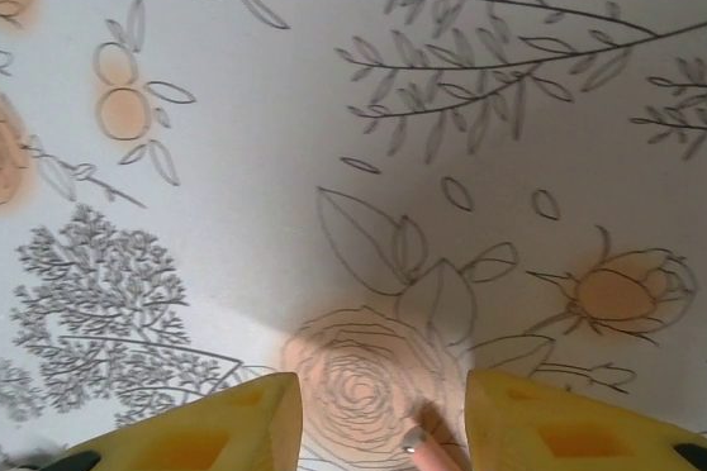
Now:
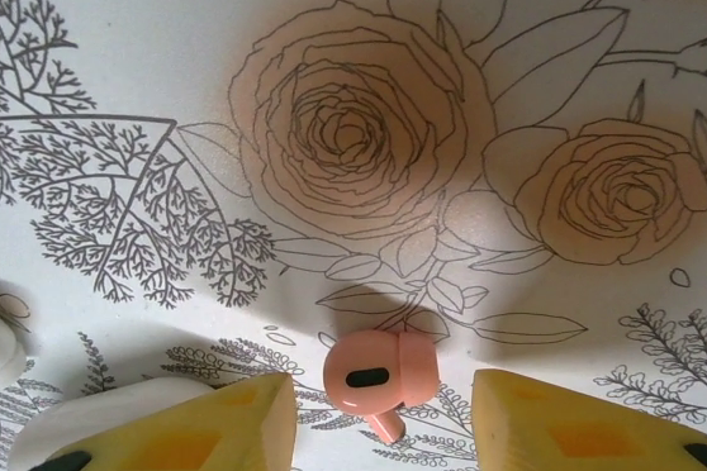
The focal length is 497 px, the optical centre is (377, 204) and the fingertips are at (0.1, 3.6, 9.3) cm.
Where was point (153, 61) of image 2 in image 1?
[236, 322]
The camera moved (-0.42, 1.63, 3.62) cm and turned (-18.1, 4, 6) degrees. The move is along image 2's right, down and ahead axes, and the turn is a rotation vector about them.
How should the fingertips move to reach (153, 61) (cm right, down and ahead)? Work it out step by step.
Match in image 1: (236, 322)
Lens distortion: small
Corrected for the turn = (236, 322) rotated by (18.1, -4, -6) degrees = (207, 180)
Disparity in y = 180 − 61 = 119 px
Pixels from centre = 180 − 204 = -24 px
Depth = (focal length × move down − pixels from centre × move ahead) ÷ disparity = (497 × 1.63 − (-24) × 3.62) ÷ 119 = (810.11 − (-86.88)) ÷ 119 = 896.99 ÷ 119 = 7.5 cm
Right of the camera = (x − centre x) × depth ÷ focal length = (153 − 377) × 7.5 ÷ 497 = -3.4 cm
Down from the camera = (y − centre y) × depth ÷ focal length = (61 − 204) × 7.5 ÷ 497 = -2.2 cm
From the fingertips = (right, down, depth) − fingertips = (-3.4, -2.2, 7.5) − (0.1, 3.6, 9.3) = (-3.5, -5.8, -1.8) cm
Would the fingertips close on that exact spot? no
